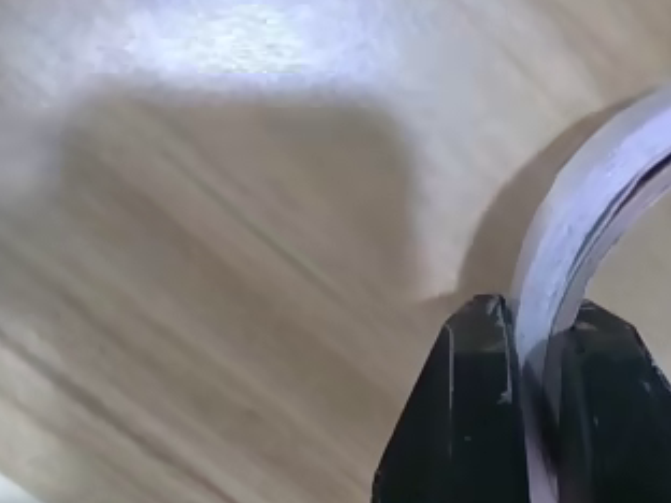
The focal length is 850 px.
Camera-to-spot at (93, 319) range? (in cm) Tell me briefly.
I'd estimate 12.6 cm.
Camera-to-spot at (330, 188) range? (in cm) Tell me briefly.
I'd estimate 13.0 cm.
Camera-to-spot at (54, 123) range? (in cm) Tell me briefly.
I'd estimate 12.5 cm.
Camera-to-spot at (586, 379) range? (in cm) Tell me briefly.
I'd estimate 9.8 cm.
Camera-to-spot at (254, 112) range? (in cm) Tell me briefly.
I'd estimate 12.8 cm.
Camera-to-spot at (317, 9) range? (in cm) Tell me briefly.
I'd estimate 12.8 cm.
Along the viewing direction, how far away is the spot at (231, 430)? (in cm) Tell me briefly.
Looks like 13.0 cm.
Compute the norm of the vector from the spot at (254, 112) to the spot at (317, 9). (in cm) Tell me briefly.
Roughly 1.8 cm.
